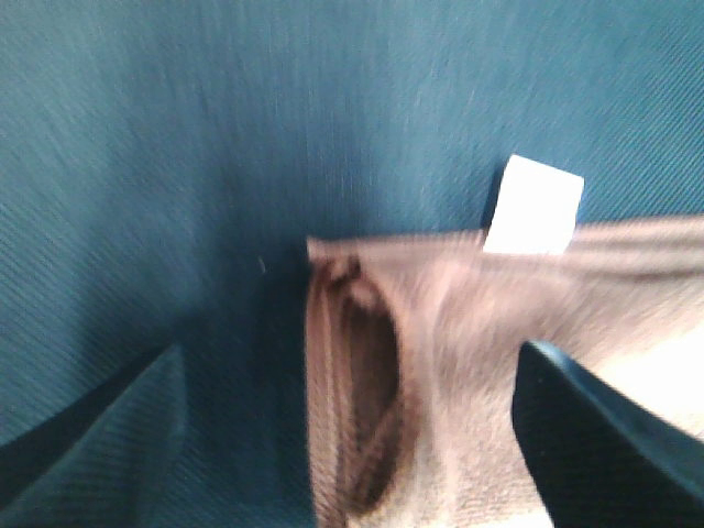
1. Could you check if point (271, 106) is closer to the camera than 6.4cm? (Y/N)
N.
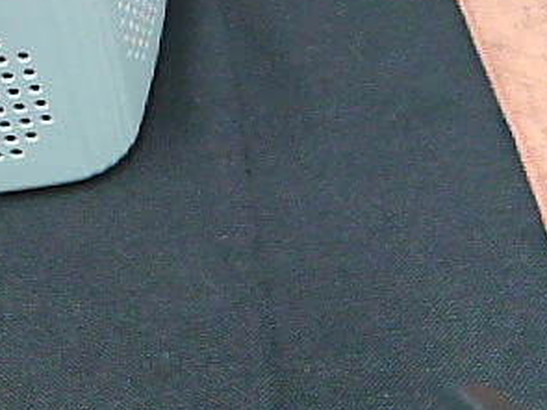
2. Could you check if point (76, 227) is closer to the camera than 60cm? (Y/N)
Y.
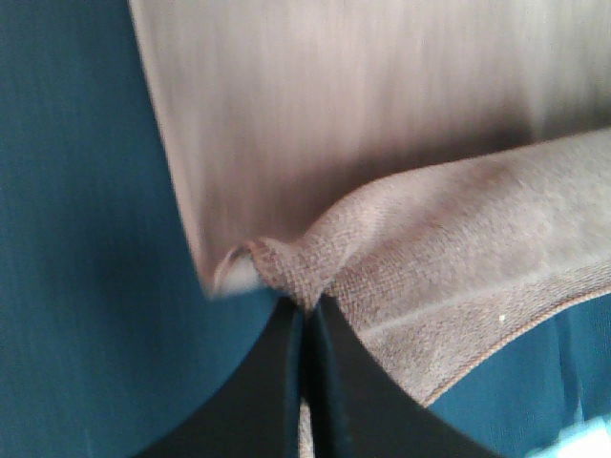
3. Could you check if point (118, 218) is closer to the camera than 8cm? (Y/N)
N.
